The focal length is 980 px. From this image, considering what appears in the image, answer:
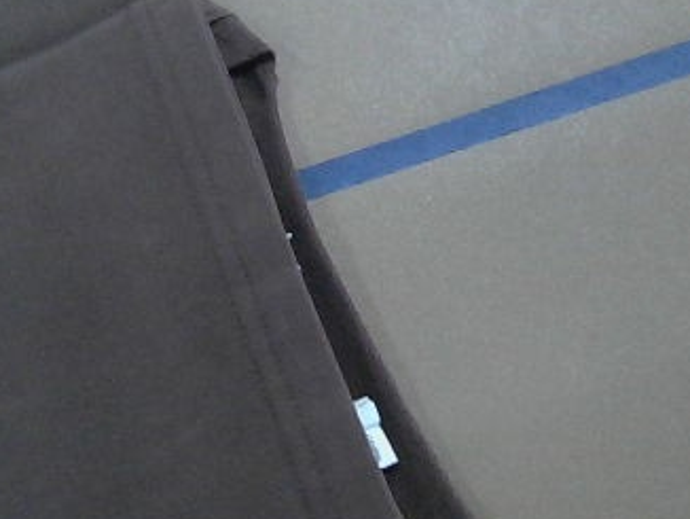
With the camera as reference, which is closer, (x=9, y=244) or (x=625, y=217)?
(x=625, y=217)

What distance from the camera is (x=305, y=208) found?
273 mm

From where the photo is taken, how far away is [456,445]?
243 mm

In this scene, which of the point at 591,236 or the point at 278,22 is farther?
the point at 278,22

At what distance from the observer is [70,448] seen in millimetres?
256

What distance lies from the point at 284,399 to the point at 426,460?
0.130ft

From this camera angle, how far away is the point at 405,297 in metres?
0.26

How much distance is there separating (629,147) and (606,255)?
0.104ft

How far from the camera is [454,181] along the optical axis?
0.27 m

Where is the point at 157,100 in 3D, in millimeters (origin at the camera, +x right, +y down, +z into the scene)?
(-55, -46, 291)

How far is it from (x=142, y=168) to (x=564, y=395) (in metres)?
0.13

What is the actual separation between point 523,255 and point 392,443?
6.1 centimetres

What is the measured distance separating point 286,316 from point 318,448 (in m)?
0.04

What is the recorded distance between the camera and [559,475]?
0.24m

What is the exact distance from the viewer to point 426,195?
0.27 metres

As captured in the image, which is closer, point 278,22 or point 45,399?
point 45,399

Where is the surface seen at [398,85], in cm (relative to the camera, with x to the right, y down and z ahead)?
(1.5, -4.9, 28.3)

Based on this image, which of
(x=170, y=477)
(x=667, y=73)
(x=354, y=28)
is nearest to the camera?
(x=170, y=477)

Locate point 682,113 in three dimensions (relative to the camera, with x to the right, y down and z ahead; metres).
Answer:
(0.091, -0.039, 0.267)

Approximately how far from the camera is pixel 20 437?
10.19 inches

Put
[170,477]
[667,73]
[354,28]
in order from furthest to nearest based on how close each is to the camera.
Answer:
[354,28]
[667,73]
[170,477]

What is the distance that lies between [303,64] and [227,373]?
0.311ft

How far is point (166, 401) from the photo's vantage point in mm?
257
